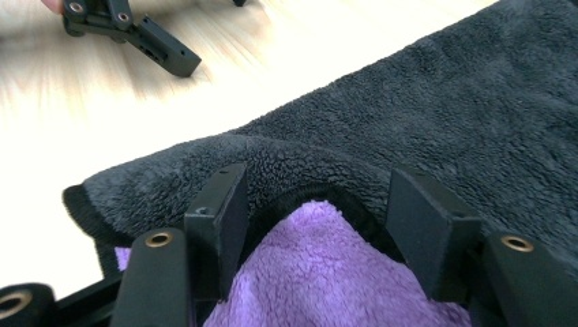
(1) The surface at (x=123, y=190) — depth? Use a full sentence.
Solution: From the lens, the surface at (x=123, y=190) is about 12 centimeters away.
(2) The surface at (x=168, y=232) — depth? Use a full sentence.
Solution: From the lens, the surface at (x=168, y=232) is about 7 centimeters away.
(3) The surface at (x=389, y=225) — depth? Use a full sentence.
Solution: From the lens, the surface at (x=389, y=225) is about 9 centimeters away.
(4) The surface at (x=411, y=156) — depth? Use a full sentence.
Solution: From the lens, the surface at (x=411, y=156) is about 14 centimeters away.
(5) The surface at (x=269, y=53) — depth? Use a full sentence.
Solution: From the lens, the surface at (x=269, y=53) is about 21 centimeters away.
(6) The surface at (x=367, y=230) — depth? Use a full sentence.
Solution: From the lens, the surface at (x=367, y=230) is about 10 centimeters away.
